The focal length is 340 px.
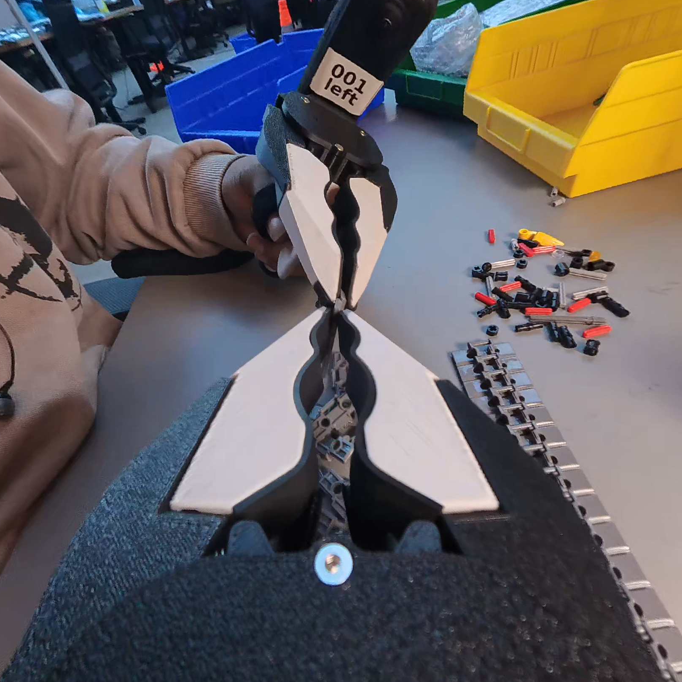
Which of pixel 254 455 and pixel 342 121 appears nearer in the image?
pixel 254 455

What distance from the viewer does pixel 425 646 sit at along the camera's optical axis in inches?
1.71

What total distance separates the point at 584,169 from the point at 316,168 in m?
0.25

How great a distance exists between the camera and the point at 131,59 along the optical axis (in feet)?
11.53

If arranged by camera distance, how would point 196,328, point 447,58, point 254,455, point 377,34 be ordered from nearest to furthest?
point 254,455
point 377,34
point 196,328
point 447,58

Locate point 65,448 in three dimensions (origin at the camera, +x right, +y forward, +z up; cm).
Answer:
(-17.7, 21.7, -6.9)

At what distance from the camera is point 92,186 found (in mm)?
319

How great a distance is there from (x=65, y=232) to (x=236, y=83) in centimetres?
39.4

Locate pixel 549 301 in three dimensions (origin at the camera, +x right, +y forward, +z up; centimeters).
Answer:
(14.5, 23.8, 2.7)

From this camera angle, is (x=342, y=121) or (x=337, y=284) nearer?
(x=337, y=284)

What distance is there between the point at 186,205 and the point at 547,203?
1.094ft

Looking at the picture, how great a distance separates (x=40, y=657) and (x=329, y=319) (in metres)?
0.11

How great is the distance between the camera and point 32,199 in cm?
31.0

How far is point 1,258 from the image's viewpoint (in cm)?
22.2

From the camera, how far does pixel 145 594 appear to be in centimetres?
4.7

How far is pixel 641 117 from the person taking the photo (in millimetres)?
268

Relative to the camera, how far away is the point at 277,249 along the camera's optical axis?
0.788ft

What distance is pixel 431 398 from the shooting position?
8.8 centimetres

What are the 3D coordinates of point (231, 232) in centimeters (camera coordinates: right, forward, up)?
(-9.6, 29.7, 9.5)

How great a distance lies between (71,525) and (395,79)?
2.131 feet

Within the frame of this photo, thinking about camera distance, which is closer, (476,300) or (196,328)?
(476,300)

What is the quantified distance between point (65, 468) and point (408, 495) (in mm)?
252

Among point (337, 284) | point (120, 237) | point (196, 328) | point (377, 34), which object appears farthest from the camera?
point (120, 237)
